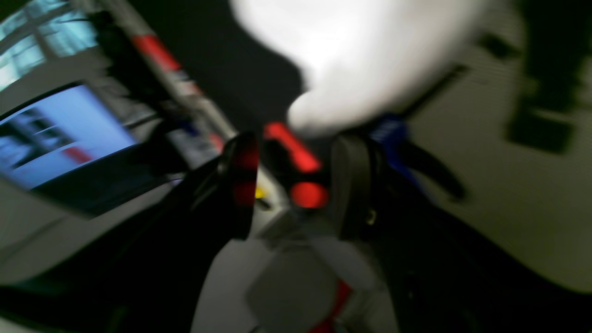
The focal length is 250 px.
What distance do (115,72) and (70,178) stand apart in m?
0.65

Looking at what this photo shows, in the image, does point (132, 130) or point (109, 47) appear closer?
point (109, 47)

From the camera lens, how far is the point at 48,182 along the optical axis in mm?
910

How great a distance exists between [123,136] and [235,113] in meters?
0.81

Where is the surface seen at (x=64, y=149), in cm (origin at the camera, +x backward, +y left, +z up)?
(-83.1, 79.4, 6.7)

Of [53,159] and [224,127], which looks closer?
[224,127]

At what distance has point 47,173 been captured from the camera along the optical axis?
0.88 metres

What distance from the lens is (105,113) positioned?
0.80 metres

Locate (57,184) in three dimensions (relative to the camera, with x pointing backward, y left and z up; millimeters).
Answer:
(-932, 916, -59)

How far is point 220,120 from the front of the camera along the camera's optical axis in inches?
13.52

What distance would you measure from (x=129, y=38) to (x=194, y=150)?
26.7cm

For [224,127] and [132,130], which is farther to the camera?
[132,130]

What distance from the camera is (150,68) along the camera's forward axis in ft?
1.72

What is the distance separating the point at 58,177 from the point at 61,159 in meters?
0.11

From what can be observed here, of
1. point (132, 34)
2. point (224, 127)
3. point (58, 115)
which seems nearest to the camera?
point (224, 127)

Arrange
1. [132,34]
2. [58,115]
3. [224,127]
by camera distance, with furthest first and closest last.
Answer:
[58,115] > [132,34] > [224,127]

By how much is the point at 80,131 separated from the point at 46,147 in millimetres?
121

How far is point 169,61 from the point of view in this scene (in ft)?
1.16

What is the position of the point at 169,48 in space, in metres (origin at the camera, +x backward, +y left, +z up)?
(-0.336, 0.177, 0.162)

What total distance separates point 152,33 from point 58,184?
3.099 ft

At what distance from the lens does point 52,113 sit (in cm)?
72.6

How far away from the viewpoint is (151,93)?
0.55 meters

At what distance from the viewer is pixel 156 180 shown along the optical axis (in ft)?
3.76
